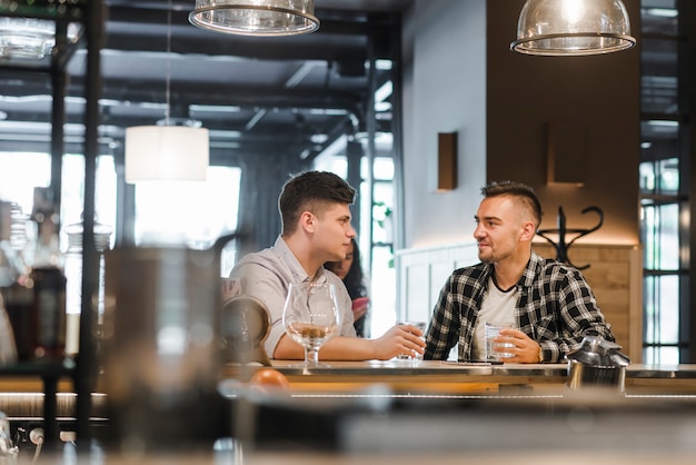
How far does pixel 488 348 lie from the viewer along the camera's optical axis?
357 centimetres

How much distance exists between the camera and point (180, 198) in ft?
27.3

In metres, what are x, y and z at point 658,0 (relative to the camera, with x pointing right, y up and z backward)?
(2.06, 1.54, -7.61)

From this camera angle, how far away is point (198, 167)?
22.5 feet

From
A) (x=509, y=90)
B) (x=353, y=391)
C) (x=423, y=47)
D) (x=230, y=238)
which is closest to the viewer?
(x=230, y=238)

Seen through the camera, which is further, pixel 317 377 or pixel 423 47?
pixel 423 47

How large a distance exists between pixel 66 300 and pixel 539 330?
292 centimetres

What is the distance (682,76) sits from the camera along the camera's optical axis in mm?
7586

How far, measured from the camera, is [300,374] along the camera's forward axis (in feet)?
9.87

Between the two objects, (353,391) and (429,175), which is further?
(429,175)

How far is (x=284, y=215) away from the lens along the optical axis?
414cm

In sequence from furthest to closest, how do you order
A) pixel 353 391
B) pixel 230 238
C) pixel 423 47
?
pixel 423 47, pixel 353 391, pixel 230 238

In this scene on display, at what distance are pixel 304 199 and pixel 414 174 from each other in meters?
4.51

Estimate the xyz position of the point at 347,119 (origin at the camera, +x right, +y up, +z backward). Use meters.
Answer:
(0.00, 0.90, -9.12)

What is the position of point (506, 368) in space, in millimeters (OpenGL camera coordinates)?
(454, -390, -3287)

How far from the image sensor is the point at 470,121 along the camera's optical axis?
23.9 feet

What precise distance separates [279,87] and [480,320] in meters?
5.08

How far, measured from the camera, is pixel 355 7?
8.63 m

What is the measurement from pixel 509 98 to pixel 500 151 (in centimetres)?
35

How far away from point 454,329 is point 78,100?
5703 mm

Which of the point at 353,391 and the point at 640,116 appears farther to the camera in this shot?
the point at 640,116

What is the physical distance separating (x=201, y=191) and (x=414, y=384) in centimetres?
611

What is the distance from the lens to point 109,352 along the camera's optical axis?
3.75 ft
